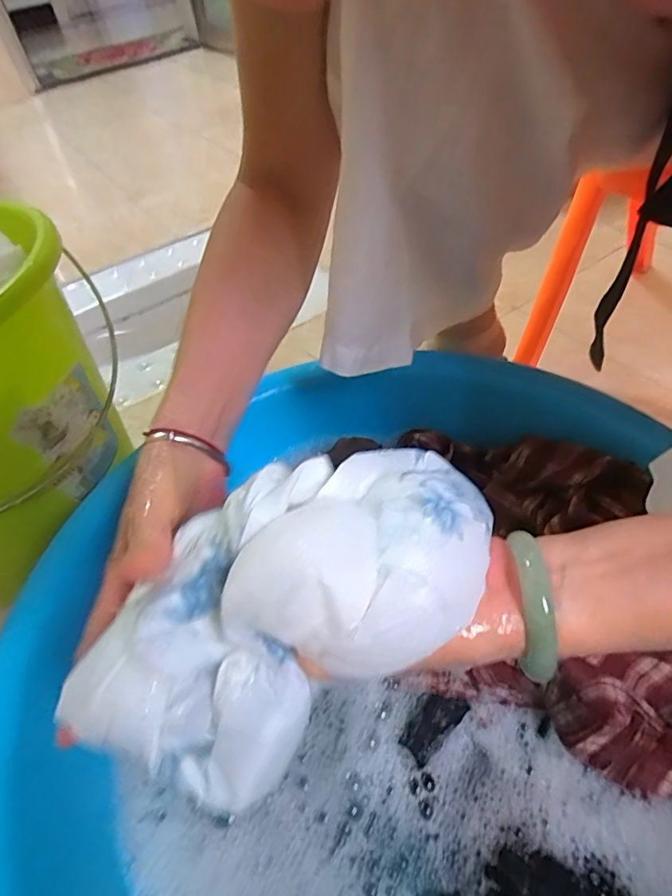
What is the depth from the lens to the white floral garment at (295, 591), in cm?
22.2
